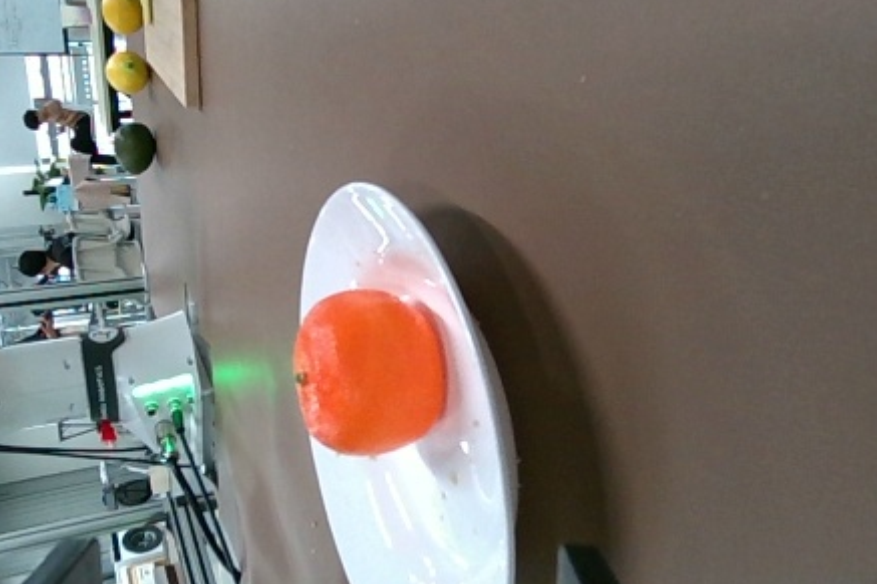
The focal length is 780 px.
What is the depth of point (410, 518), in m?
0.39
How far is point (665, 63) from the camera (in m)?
0.21
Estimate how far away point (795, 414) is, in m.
0.18
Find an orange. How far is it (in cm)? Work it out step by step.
Pixel: (368, 346)
Edges: (357, 289), (383, 449)
Size in the image = sqrt((383 - 357)^2 + (449 - 289)^2) = 162 px
Actual size: about 7.0 cm
Depth = focal length * actual size / size in the image = 780 * 7.0 / 162 = 33.7 cm
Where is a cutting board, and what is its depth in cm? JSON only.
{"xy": [171, 45], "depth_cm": 88.9}
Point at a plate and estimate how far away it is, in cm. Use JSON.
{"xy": [420, 514], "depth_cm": 38.2}
